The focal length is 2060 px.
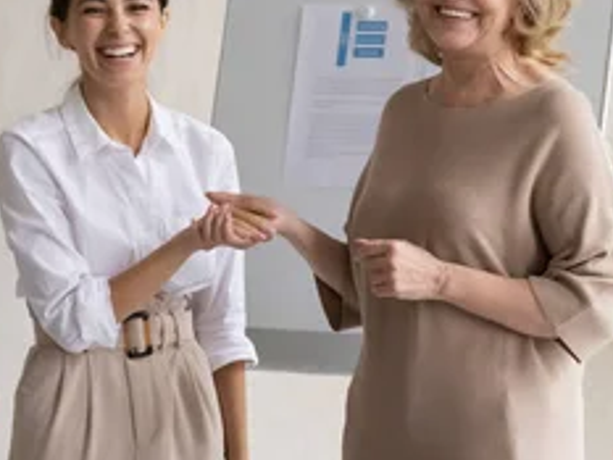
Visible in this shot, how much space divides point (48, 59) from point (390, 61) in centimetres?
148

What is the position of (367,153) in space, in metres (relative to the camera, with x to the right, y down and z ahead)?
(0.13, -0.16, 4.42)

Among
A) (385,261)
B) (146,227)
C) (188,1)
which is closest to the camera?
(385,261)

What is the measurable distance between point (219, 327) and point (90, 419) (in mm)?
359

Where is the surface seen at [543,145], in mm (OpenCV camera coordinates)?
(402, -143, 3487)

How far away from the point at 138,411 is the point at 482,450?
0.76 meters

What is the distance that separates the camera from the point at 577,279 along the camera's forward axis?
345 centimetres

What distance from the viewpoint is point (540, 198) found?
3.50m

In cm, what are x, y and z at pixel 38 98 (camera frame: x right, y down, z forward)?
(-73, -36, 562)

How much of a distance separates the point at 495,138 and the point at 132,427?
0.92m

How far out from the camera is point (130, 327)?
3.90 m

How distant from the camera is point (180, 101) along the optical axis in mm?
5682

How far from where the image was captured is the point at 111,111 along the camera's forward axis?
4.05 m

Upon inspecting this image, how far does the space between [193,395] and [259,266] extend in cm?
63

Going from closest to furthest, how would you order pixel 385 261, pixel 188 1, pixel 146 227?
pixel 385 261 < pixel 146 227 < pixel 188 1

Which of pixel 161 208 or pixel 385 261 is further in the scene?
pixel 161 208

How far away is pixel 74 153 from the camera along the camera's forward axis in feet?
13.1

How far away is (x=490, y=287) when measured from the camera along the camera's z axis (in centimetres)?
341

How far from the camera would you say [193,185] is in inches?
161

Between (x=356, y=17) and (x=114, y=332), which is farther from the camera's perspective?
(x=356, y=17)

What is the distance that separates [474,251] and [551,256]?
0.15m

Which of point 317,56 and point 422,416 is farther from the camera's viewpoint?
point 317,56

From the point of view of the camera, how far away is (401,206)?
358 centimetres
